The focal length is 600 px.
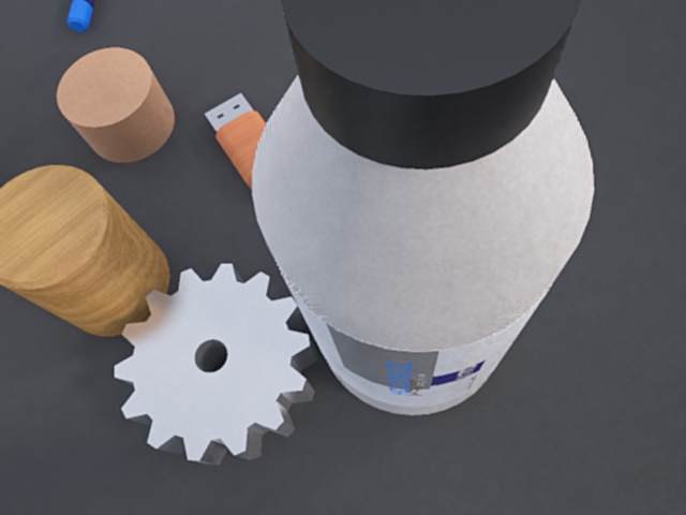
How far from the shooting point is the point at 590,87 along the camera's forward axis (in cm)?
19.7

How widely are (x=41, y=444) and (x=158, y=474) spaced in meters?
0.036

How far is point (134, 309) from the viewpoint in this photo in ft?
0.553

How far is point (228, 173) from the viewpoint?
0.197 meters

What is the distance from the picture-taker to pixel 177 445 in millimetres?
157

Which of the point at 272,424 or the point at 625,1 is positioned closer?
the point at 272,424

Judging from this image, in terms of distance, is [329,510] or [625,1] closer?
[329,510]

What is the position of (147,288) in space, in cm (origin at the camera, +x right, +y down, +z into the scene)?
(-5.5, 0.9, 16.9)

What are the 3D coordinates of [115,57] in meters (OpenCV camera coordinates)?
(-0.074, -0.065, 0.193)

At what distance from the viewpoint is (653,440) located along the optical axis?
0.154 metres

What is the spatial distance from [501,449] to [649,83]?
5.05 inches

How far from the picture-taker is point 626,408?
15.8 cm

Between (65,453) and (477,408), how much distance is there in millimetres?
114

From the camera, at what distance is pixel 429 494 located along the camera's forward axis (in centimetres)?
15.4

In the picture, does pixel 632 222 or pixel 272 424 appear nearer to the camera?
pixel 272 424

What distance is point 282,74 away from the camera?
211 mm

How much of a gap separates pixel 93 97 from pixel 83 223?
64 mm
